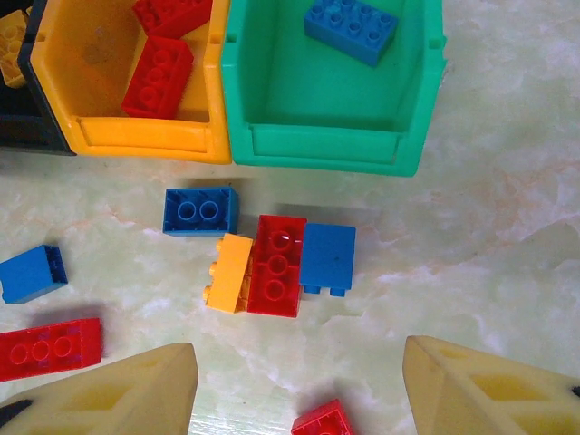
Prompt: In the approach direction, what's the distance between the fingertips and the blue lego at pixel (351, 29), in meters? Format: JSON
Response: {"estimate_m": 0.223}

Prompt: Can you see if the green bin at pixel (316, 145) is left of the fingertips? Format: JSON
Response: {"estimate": false}

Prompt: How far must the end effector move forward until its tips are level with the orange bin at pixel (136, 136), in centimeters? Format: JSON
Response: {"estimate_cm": 17.3}

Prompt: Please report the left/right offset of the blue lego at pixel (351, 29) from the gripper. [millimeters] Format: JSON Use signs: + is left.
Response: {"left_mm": -41}

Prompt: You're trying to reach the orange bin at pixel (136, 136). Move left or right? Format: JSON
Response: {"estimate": "left"}

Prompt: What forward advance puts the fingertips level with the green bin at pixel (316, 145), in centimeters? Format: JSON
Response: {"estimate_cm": 15.4}

